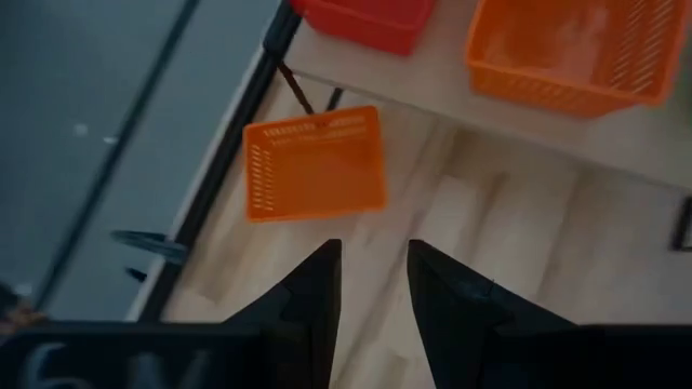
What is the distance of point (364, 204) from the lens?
407mm

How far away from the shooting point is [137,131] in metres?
1.50

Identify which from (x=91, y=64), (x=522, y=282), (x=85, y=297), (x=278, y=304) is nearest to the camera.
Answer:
(x=278, y=304)

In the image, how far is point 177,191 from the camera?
1404 millimetres

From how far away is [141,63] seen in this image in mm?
1562

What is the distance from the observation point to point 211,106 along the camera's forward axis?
1.45 metres

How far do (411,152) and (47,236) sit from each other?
1746 mm

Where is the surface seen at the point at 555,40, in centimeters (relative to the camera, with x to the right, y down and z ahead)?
(15.5, -11.8, 26.0)

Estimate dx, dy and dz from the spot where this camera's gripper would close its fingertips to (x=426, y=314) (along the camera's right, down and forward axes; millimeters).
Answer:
(10, 11, -20)

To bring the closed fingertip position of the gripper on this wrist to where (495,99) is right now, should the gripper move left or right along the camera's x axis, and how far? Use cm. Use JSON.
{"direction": "right", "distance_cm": 10.0}

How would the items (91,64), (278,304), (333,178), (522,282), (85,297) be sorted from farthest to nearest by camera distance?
(91,64)
(85,297)
(333,178)
(522,282)
(278,304)

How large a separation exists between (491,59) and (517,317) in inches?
9.83

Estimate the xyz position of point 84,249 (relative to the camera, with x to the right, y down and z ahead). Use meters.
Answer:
(-1.090, 0.212, 1.435)

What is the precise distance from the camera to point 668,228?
1.162ft

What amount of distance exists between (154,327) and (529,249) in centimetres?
40.0

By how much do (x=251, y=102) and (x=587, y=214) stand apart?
41.2 centimetres

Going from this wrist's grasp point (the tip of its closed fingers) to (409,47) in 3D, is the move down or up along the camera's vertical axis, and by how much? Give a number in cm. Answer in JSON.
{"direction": "up", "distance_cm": 13.1}

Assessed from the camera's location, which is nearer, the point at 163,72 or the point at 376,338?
the point at 376,338

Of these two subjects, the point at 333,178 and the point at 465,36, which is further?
the point at 333,178

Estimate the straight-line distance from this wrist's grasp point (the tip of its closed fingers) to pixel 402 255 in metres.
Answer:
0.29

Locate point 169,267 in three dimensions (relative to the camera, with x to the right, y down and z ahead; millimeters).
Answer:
(-213, 83, 414)

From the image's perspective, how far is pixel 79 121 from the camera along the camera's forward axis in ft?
5.12

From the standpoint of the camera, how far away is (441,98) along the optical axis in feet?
0.88

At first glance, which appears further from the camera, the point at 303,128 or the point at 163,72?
the point at 163,72

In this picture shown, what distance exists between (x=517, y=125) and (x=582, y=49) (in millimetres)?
76

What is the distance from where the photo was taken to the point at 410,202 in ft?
1.31

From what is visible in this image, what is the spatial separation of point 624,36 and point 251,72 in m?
0.39
